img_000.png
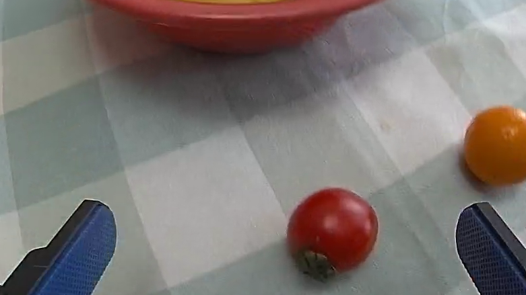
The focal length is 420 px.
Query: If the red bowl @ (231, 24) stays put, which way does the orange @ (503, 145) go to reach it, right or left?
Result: left
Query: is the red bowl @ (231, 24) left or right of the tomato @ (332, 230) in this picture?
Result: left
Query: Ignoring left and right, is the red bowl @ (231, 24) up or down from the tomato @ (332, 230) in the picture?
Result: up
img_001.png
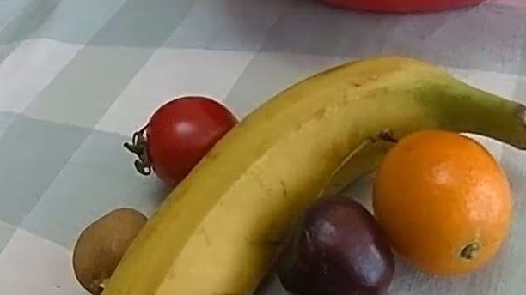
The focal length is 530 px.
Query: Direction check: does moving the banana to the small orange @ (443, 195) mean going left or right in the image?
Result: right
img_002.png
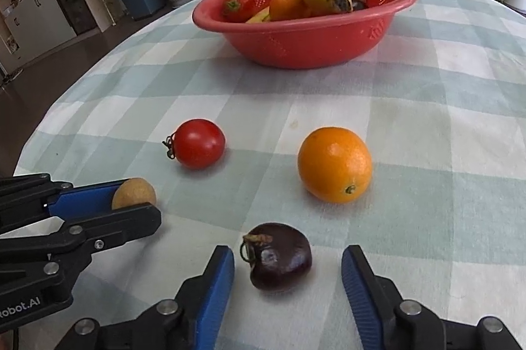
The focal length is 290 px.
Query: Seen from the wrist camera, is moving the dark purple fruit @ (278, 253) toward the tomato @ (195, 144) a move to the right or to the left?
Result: left
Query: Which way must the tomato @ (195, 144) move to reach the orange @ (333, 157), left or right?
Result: right
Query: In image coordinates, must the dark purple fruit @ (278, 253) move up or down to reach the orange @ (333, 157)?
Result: up
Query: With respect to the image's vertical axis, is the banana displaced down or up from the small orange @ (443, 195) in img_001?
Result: down
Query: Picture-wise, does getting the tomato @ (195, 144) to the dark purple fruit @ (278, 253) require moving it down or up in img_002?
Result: down
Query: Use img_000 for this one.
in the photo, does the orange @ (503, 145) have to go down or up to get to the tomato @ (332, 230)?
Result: down
